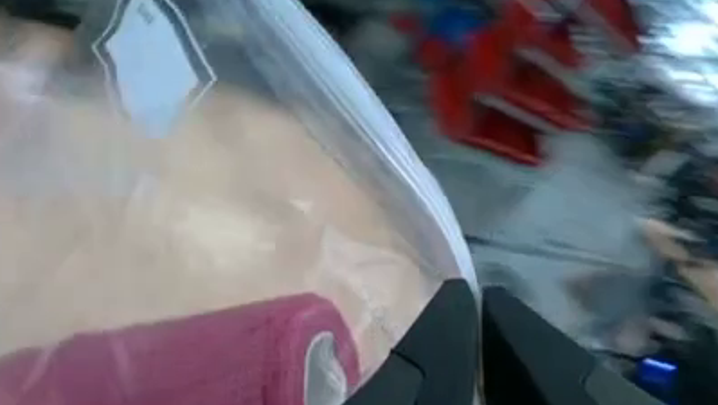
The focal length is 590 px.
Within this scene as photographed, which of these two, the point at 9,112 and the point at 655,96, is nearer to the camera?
the point at 9,112

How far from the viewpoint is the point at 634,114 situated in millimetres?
3857

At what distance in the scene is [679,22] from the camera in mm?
3662

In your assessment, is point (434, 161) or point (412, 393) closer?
point (412, 393)

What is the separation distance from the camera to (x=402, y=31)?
3514 millimetres

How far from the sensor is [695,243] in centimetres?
241.4

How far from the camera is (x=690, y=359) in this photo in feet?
7.44

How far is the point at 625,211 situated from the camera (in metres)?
4.30

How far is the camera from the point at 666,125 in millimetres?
3799

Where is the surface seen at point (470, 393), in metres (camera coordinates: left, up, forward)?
(-0.013, -0.022, 0.065)

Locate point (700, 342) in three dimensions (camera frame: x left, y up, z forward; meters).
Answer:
(-1.424, -0.585, 2.274)

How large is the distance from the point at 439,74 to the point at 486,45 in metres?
0.33

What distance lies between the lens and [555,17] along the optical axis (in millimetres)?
2916

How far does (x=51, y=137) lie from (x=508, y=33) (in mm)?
2873

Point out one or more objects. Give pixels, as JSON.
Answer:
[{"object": "roll", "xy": [150, 393]}, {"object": "bag", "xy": [429, 240]}]

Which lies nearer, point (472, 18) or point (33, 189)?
point (33, 189)

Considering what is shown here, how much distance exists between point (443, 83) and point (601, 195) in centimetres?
193.2

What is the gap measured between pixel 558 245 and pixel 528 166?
24.44 inches
